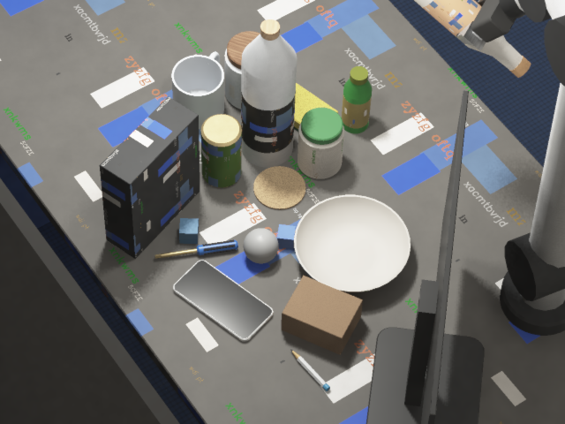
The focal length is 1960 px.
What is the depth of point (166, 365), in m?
3.05
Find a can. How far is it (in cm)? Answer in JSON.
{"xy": [221, 150], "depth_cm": 315.9}
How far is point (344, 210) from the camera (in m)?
3.20
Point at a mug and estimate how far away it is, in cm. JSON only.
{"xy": [199, 85], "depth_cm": 335.3}
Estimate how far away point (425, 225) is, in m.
3.21
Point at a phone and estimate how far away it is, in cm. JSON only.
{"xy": [222, 300], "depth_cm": 311.3}
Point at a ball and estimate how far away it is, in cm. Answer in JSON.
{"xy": [260, 246], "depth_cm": 312.2}
